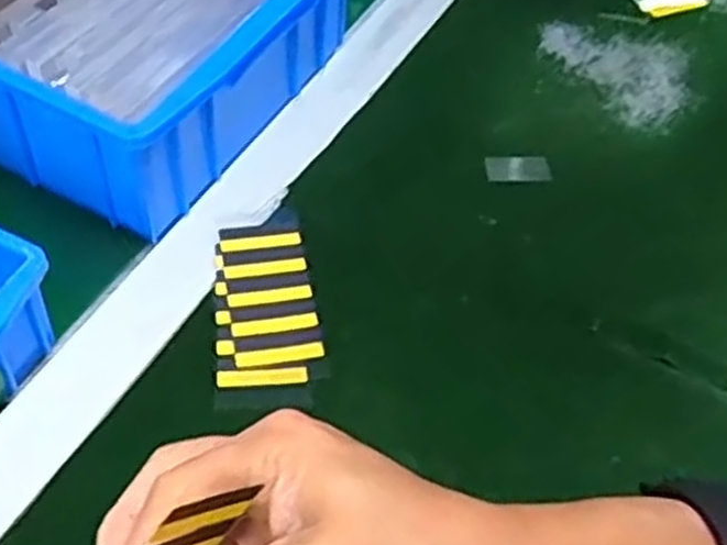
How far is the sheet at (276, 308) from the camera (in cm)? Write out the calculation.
Endpoints: (283, 204), (291, 404)
Real size ≈ 9.6 cm
Size in pixels = √((291 − 283)² + (404 − 204)²) = 200 px
Focal length ≈ 880 px
Depth = focal length × real size / size in pixels = 880 × 9.6 / 200 = 42.2 cm
